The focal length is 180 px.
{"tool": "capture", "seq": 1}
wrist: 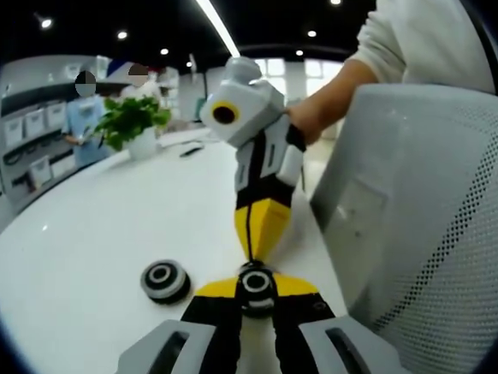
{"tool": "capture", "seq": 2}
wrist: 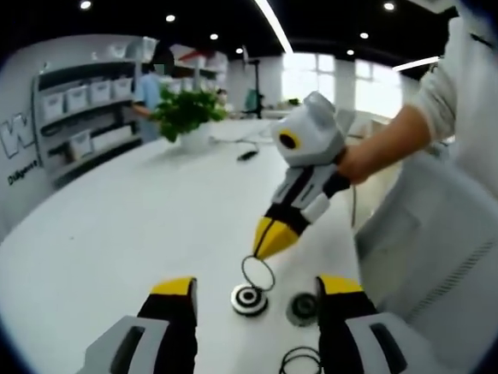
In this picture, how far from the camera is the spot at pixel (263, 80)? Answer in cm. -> 442cm
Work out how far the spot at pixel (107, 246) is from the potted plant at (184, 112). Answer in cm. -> 59cm
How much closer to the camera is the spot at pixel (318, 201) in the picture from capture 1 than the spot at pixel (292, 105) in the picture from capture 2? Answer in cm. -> 336cm
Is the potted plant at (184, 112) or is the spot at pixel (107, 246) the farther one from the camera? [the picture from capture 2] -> The potted plant at (184, 112)
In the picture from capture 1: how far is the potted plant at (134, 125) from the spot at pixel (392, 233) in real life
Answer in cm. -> 82cm
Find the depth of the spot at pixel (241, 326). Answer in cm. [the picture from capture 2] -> 16cm
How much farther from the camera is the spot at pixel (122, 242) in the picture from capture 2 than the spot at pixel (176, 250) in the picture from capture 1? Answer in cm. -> 10cm
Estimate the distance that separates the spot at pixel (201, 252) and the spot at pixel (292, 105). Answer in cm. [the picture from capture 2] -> 398cm
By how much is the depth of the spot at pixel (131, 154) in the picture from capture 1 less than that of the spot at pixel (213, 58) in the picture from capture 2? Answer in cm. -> 278cm
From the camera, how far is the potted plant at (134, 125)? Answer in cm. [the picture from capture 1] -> 60cm
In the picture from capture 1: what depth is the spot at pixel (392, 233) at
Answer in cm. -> 12cm
